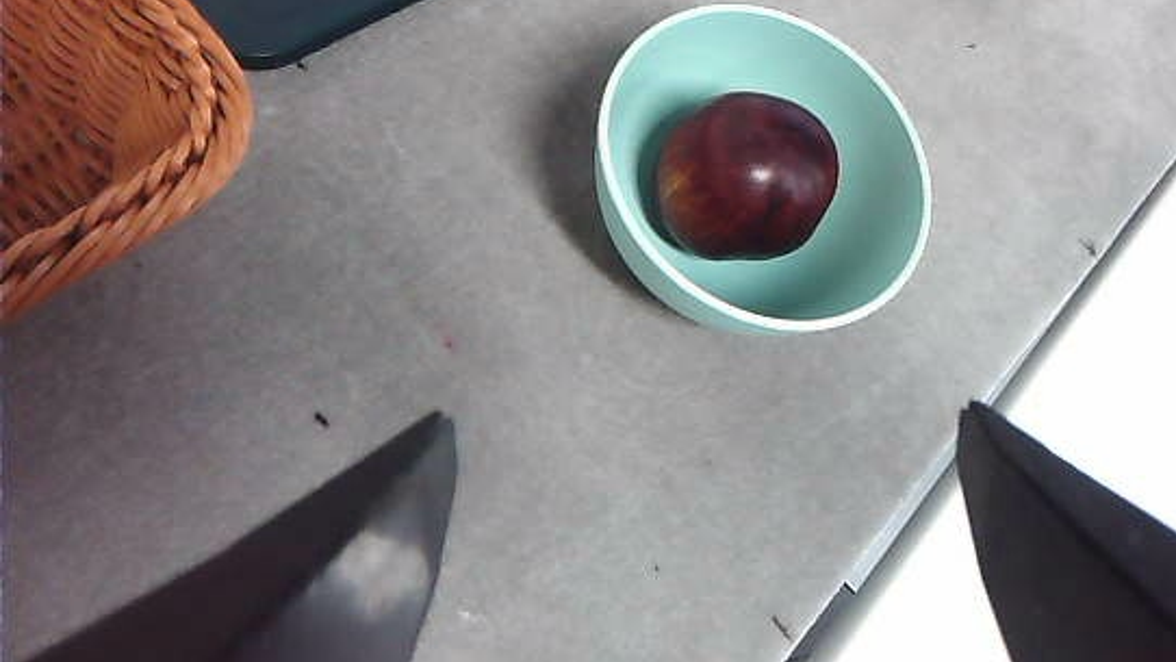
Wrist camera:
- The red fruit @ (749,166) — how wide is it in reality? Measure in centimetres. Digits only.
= 6.1
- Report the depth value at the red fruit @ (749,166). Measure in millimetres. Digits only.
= 323
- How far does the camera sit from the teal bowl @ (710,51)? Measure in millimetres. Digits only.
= 368
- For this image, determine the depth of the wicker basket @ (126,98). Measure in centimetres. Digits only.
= 27.8
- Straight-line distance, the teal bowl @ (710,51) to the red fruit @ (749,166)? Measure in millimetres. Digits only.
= 65
